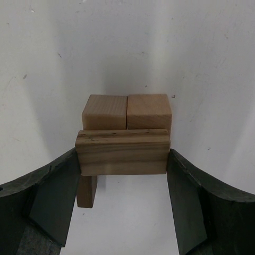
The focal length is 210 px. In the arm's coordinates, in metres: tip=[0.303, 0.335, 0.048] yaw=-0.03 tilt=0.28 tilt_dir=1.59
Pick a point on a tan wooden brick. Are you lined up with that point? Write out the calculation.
Tan wooden brick: at (123, 153)
Where the gripper would land: (123, 152)
Error right in the image ≈ 0.001 m
Error up in the image ≈ 0.010 m
Image right, in the arm's axes = (cos(yaw), sin(yaw)) = (cos(-0.03), sin(-0.03)) = (1.000, -0.030)
Image up, in the arm's axes = (-sin(yaw), cos(yaw)) = (0.030, 1.000)
Move = error right × image right + error up × image up = 0.001 × (1.000, -0.030) + 0.010 × (0.030, 1.000) = (0.001, 0.010) m
Target = tip + move = (0.303, 0.335) + (0.001, 0.010) = (0.304, 0.345) m
Length of the move = √(0.001² + 0.010²) = 0.010 m
Lined up (within 0.02 m)? 0.010 < 0.02, so yes
